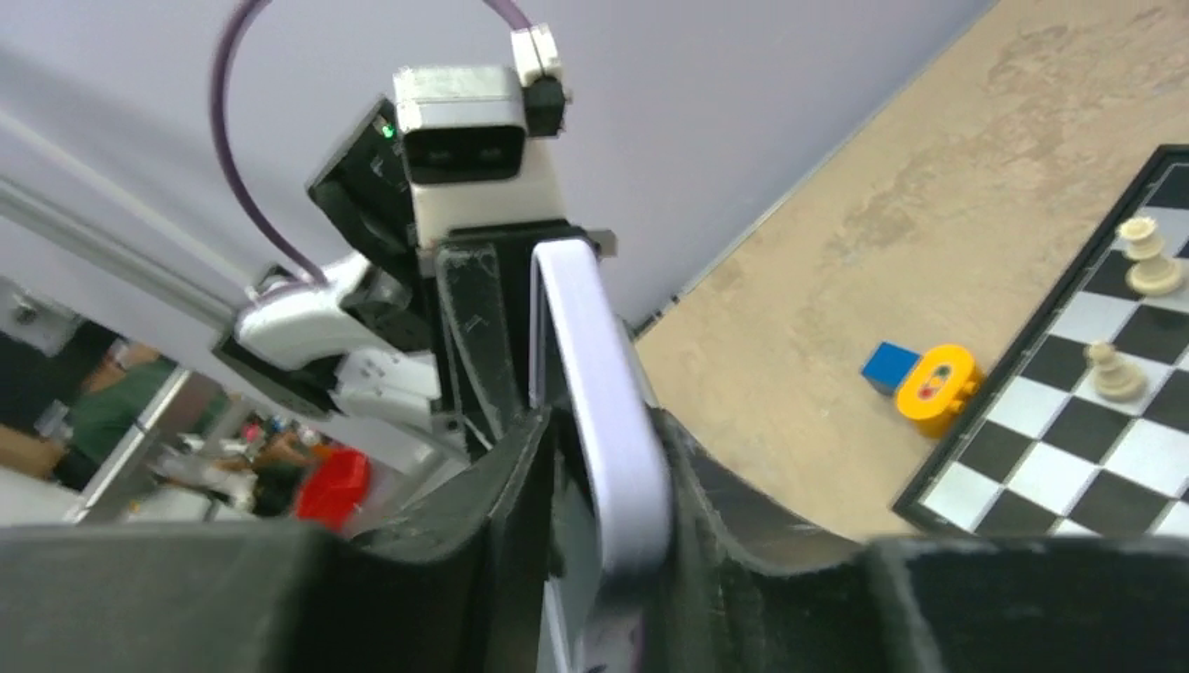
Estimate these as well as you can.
How wide does the hand have to open to take the yellow toy? Use cm.
4.4 cm

Okay, and how long is the yellow toy? Use cm.
6.3 cm

how far between the yellow toy at column 934, row 391 and the small blue block at column 893, row 361
Use cm.
4.5 cm

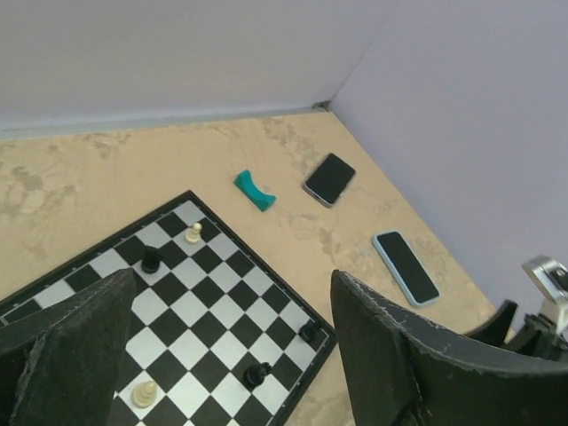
Okay, and how long is the phone at column 420, row 290? Use cm.
14.8 cm

how far between the black-and-white chessboard at column 219, row 314 and the phone at column 420, row 290
Use cm.
39.4 cm

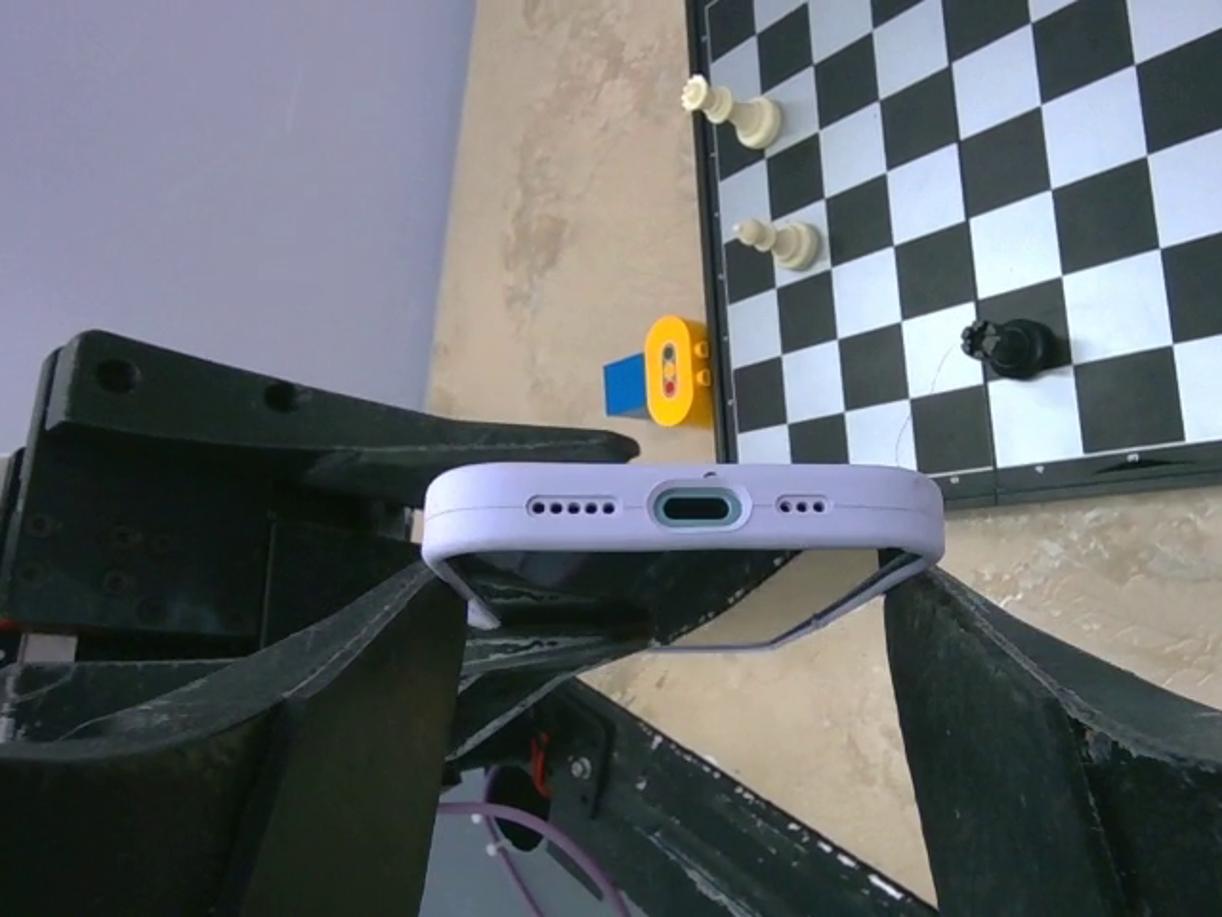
how far between the phone at column 762, row 543 and the black-and-white chessboard at column 1144, row 172
Use cm.
27.6 cm

